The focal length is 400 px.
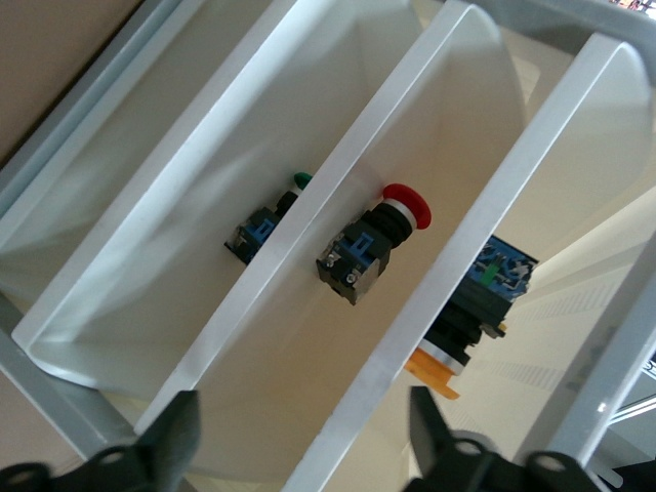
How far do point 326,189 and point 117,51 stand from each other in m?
0.150

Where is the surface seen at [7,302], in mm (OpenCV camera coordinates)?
(-166, 27, 202)

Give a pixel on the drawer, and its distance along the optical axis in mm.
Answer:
[574, 297], 210 mm

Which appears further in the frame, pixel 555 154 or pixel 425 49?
pixel 555 154

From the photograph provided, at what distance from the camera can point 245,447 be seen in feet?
0.687

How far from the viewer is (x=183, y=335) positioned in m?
0.277

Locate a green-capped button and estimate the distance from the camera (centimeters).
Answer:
(264, 220), 27.1 centimeters

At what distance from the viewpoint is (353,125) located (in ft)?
0.575

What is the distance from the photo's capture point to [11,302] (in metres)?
0.203

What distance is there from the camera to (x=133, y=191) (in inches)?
6.99

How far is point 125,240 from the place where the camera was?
7.31 inches

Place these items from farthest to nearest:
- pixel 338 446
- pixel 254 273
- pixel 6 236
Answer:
pixel 6 236, pixel 254 273, pixel 338 446

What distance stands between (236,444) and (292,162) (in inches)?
7.07

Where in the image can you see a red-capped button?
(371, 246)

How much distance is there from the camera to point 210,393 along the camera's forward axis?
190 mm

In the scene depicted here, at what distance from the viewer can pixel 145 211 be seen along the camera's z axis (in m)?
0.186

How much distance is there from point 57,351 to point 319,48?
0.204 meters

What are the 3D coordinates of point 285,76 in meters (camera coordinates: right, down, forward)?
(-0.025, -0.094, 0.213)

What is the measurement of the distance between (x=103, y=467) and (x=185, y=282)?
159 mm

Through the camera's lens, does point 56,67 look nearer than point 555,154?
Yes
